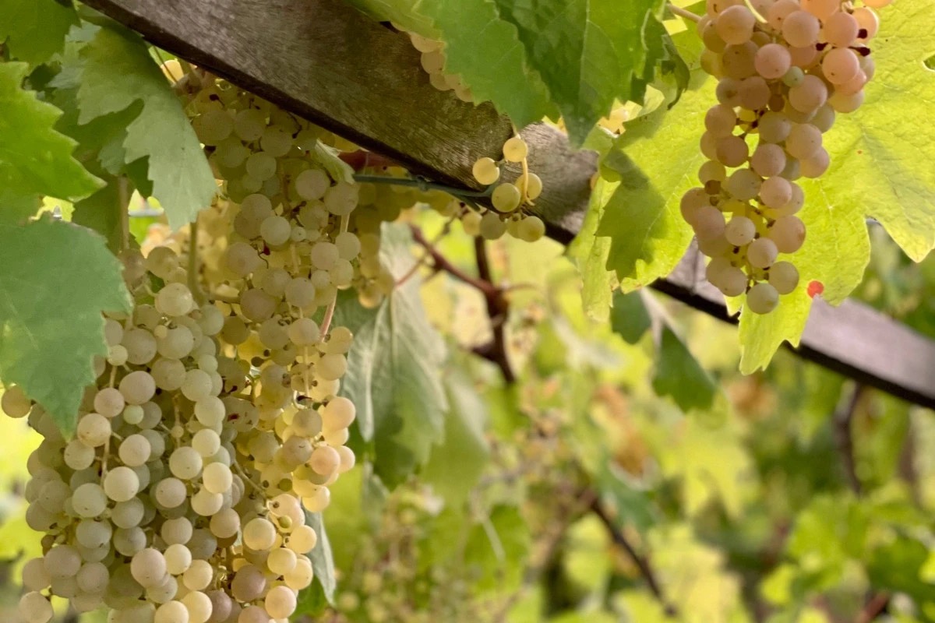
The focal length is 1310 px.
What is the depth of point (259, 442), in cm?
51.6
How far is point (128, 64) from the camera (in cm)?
49.1
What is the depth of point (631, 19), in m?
0.471
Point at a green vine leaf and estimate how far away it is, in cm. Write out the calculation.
Location: (396, 369)
Edges: (386, 227), (401, 481)
Size in the image = sqrt((401 - 386)**2 + (481 - 227)**2) = 254 px
Physical size ~ 13.7 cm
Depth = focal length * physical size / size in the image = 1310 * 13.7 / 254 = 70.7 cm
